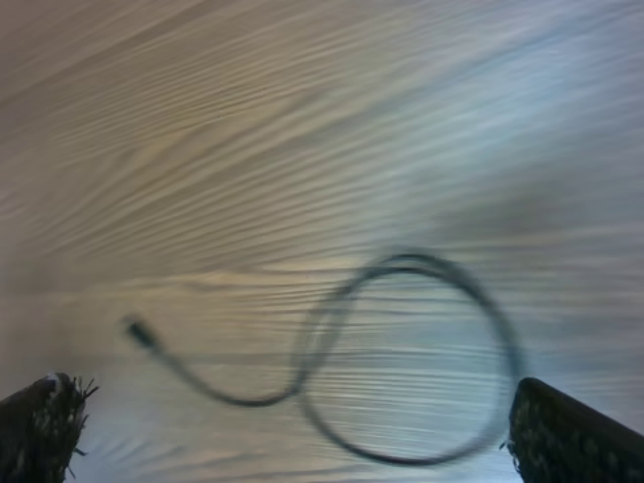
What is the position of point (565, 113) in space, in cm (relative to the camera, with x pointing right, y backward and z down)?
(13.9, -25.4, -7.4)

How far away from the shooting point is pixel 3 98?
1.449 ft

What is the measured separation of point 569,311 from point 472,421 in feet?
0.32

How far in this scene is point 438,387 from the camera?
306mm

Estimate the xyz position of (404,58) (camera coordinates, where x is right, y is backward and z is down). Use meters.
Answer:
(0.053, -0.283, -0.119)

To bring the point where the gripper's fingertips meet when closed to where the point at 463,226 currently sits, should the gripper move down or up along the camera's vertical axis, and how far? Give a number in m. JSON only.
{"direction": "up", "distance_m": 0.044}

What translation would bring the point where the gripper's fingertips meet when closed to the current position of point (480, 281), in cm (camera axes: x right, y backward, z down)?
(10.7, -19.0, -0.9)

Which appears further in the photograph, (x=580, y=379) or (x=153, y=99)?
(x=153, y=99)

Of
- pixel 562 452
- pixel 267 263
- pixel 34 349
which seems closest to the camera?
pixel 562 452

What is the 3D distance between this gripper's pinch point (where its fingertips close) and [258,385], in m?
0.29

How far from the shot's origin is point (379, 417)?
327mm

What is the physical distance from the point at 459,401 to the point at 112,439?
36.2cm

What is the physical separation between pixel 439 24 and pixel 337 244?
0.16m

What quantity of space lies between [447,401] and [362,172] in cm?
16.9

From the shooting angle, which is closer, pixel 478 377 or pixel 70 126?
pixel 478 377

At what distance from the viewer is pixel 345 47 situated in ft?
0.97

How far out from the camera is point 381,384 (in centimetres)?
32.2

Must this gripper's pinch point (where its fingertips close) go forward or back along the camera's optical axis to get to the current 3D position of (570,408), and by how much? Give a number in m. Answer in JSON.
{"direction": "back", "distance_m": 0.017}

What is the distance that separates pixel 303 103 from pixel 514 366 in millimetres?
228

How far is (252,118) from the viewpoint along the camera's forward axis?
33.2cm

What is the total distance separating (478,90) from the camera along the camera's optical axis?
27.0 centimetres

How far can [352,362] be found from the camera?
32.9 centimetres

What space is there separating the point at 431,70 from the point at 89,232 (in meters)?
0.35

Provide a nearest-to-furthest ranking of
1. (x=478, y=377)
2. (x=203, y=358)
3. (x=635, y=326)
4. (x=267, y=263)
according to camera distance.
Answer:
(x=635, y=326), (x=478, y=377), (x=267, y=263), (x=203, y=358)

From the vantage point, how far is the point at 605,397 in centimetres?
26.7

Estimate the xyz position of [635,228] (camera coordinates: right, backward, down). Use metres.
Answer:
(0.175, -0.250, -0.007)

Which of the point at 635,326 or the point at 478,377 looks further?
the point at 478,377
